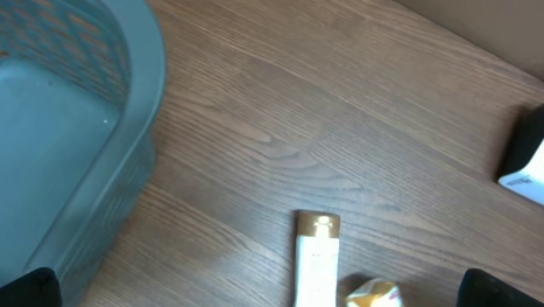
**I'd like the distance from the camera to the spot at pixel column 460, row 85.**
It's about 52.0 cm away.

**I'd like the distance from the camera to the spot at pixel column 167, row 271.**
It's about 43.6 cm away.

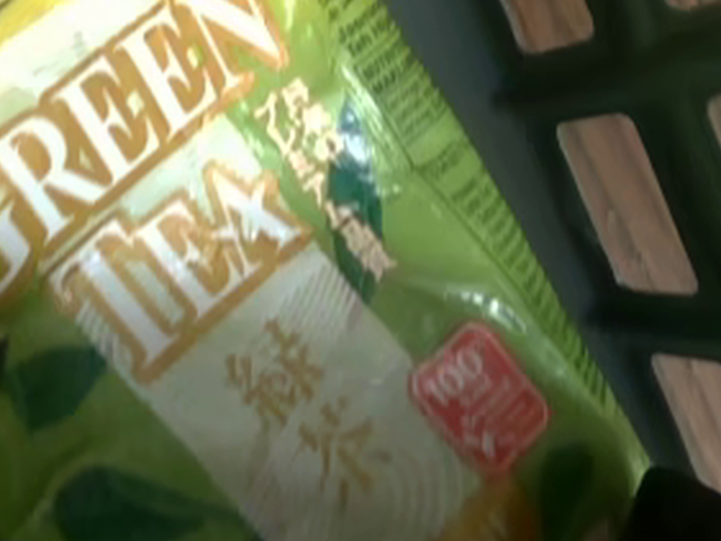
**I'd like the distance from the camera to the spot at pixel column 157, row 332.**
It's about 7.3 cm away.

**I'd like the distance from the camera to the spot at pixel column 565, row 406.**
It's about 9.0 cm away.

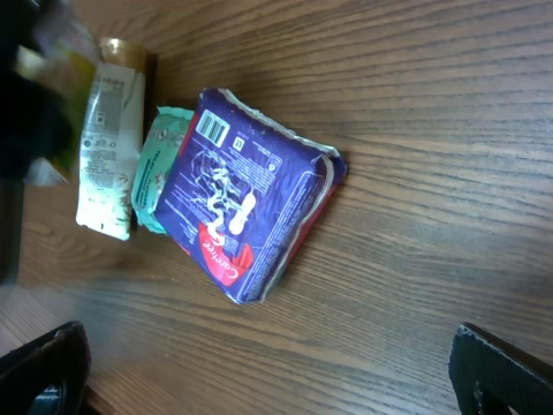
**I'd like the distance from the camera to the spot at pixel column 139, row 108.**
It's about 38.8 cm away.

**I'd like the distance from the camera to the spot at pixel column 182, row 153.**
It's about 30.7 cm away.

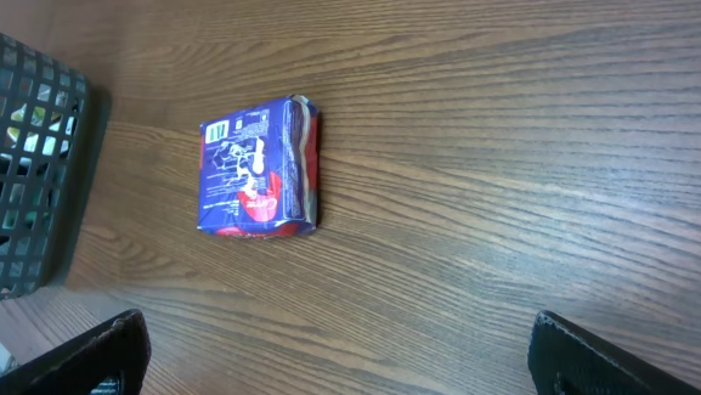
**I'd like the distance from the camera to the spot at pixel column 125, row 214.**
It's about 55.1 cm away.

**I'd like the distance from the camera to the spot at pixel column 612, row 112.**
It's about 27.6 cm away.

